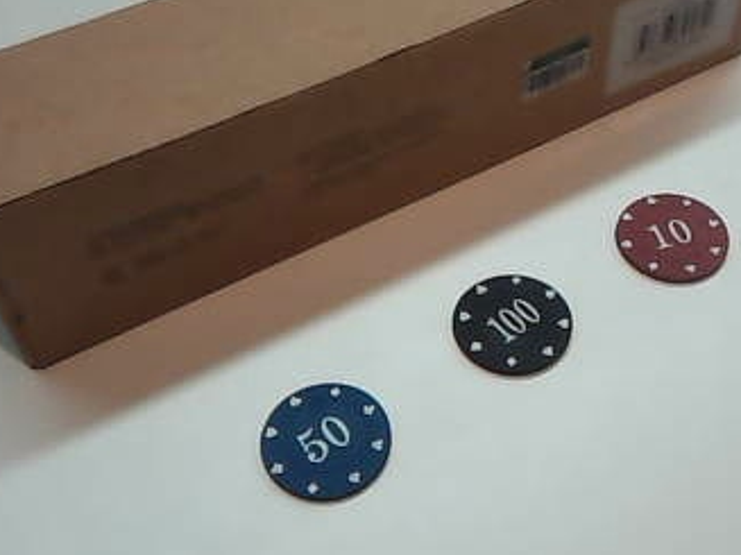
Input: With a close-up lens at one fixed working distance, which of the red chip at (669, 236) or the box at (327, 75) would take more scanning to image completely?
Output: the box
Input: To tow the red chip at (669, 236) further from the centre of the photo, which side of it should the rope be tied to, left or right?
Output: right
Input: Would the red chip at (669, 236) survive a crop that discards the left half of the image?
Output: yes
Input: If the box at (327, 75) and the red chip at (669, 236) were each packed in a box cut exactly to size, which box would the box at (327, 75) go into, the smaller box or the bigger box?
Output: the bigger box
